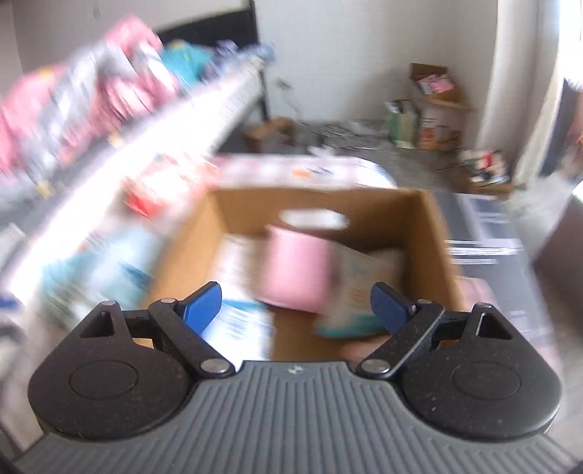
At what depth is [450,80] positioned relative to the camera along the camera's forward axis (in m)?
1.313

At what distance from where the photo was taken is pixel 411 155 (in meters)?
1.452

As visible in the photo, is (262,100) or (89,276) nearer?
(89,276)

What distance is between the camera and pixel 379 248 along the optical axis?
39.2 centimetres

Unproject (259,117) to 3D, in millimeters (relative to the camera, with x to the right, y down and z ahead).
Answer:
(-261, -758, 1855)

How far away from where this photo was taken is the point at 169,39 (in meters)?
1.483

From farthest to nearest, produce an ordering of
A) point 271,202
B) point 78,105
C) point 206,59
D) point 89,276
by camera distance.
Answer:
point 206,59, point 78,105, point 271,202, point 89,276

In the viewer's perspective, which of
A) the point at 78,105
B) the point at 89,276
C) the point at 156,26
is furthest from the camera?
the point at 156,26

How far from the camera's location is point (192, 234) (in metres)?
0.317

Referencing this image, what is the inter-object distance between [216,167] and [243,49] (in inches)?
50.41

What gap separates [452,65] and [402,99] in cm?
44.4

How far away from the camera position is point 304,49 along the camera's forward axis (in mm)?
1538

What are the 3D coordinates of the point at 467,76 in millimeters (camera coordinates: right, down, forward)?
(986, -842, 1164)

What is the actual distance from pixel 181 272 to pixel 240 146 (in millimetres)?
1223

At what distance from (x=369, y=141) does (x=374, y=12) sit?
0.876 meters

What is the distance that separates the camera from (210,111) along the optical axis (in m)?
1.036

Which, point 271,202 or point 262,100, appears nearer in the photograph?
point 271,202

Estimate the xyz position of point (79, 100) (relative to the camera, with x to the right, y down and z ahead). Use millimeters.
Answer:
(-777, -441, 670)

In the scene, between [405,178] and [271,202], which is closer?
[271,202]

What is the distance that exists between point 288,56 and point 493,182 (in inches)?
58.01

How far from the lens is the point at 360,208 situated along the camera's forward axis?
351 mm

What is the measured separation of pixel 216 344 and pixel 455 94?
1647 millimetres

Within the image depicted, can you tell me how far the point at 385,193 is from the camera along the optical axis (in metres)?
0.332
